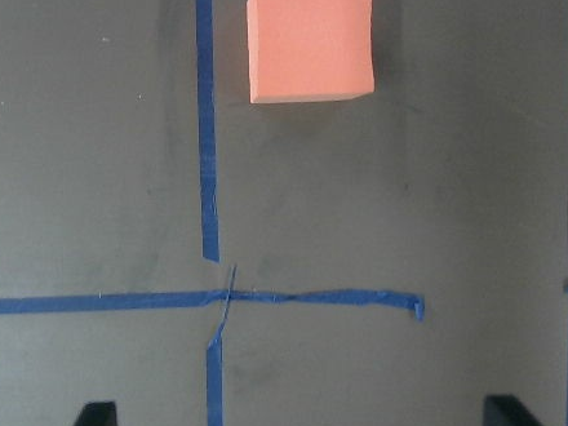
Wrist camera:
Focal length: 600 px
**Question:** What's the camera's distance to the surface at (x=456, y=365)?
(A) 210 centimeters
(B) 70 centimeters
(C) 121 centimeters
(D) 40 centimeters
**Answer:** D

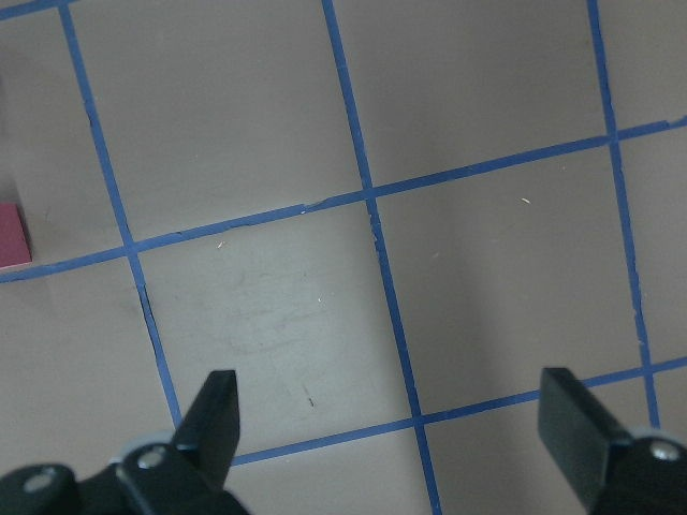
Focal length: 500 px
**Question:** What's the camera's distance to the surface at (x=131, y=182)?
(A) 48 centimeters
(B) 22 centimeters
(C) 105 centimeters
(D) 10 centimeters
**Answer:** A

